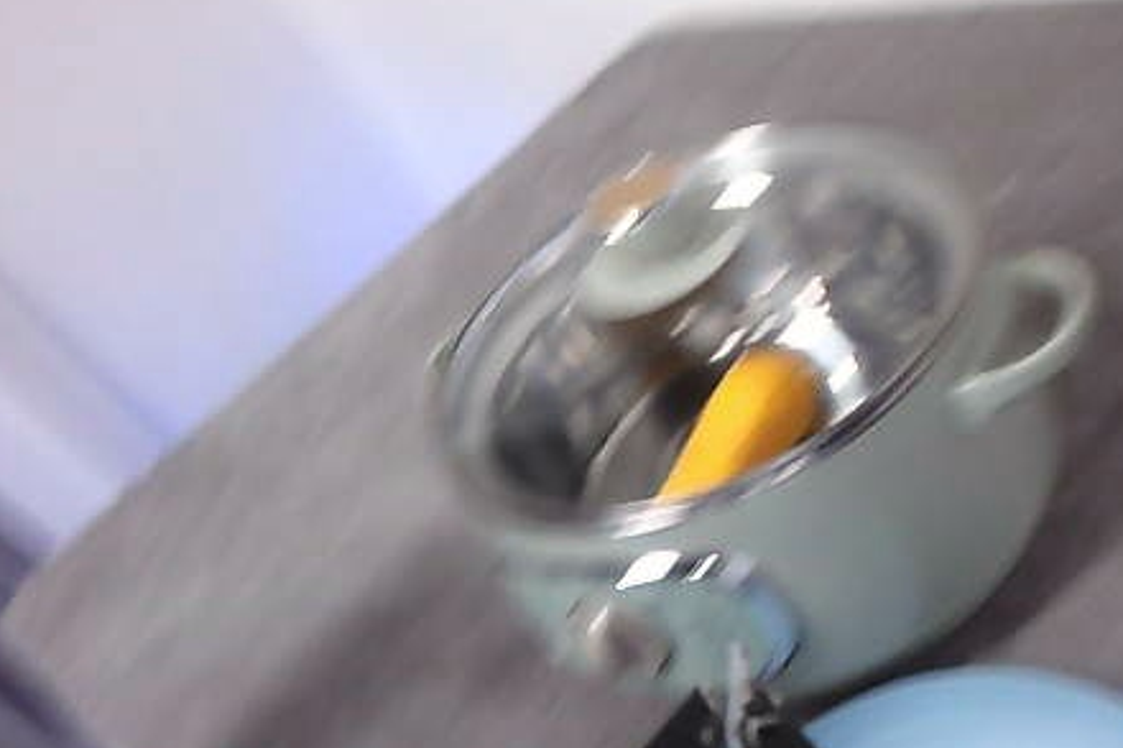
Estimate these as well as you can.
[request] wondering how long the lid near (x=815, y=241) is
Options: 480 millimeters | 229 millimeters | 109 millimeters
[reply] 229 millimeters
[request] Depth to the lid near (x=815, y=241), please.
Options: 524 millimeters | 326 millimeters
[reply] 524 millimeters
